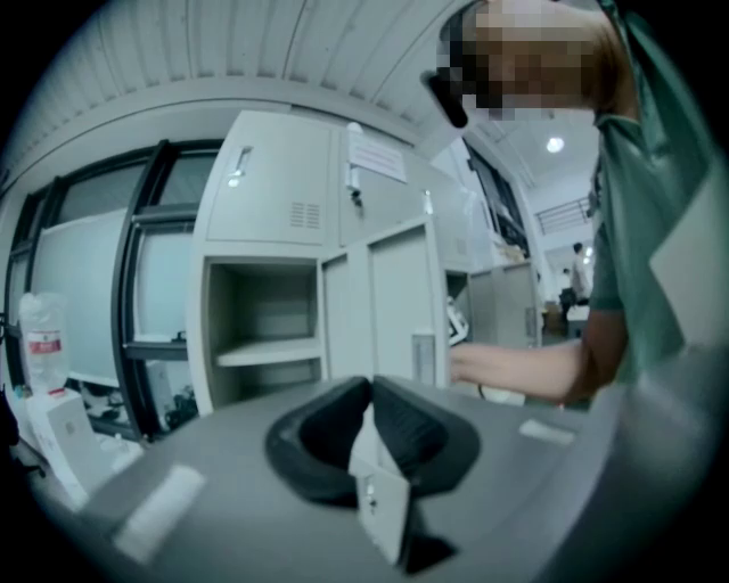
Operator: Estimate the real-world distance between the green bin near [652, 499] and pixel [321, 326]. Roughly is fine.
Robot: No green bin in view, so I can't say.
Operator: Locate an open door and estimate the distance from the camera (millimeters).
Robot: [400, 308], 239 millimeters
